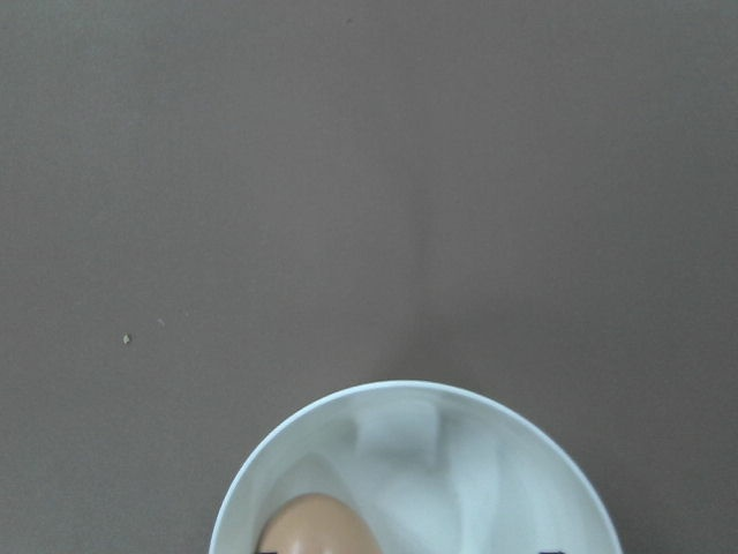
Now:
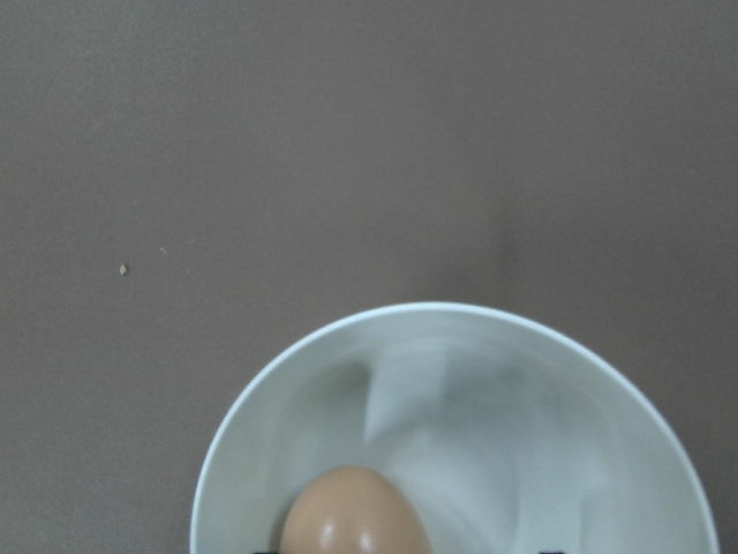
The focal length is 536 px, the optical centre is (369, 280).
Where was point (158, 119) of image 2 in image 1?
[155, 208]
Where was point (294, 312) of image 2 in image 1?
[276, 372]
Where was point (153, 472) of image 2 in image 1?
[156, 517]
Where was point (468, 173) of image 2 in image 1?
[420, 252]
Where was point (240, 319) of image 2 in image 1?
[230, 379]
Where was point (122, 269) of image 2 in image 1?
[125, 338]
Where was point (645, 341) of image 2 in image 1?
[569, 389]
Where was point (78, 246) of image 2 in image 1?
[86, 319]
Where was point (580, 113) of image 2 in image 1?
[509, 202]
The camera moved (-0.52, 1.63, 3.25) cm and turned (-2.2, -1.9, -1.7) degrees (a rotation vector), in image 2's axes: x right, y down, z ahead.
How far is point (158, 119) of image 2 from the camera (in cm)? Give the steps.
Same point in image 1: (155, 208)
Lens distortion: small
Without the rotation = (155, 208) rotated by (2.2, 1.9, 1.7) degrees = (177, 182)
Parallax in y = 182 - 119 = 63 px
Pixels from centre = 182 - 280 = -98 px
Depth = (focal length * move down - pixels from centre * move ahead) / parallax = (536 * 1.63 - (-98) * 3.25) / 63 = (873.68 - (-318.5)) / 63 = 1192.18 / 63 = 18.9 cm
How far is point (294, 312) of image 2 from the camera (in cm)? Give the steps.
Same point in image 1: (276, 372)
Lens distortion: small
Without the rotation = (276, 372) rotated by (2.2, 1.9, 1.7) degrees = (292, 348)
Parallax in y = 348 - 312 = 36 px
Pixels from centre = 348 - 280 = 68 px
Depth = (focal length * move down - pixels from centre * move ahead) / parallax = (536 * 1.63 - 68 * 3.25) / 36 = (873.68 - 221) / 36 = 652.68 / 36 = 18.1 cm
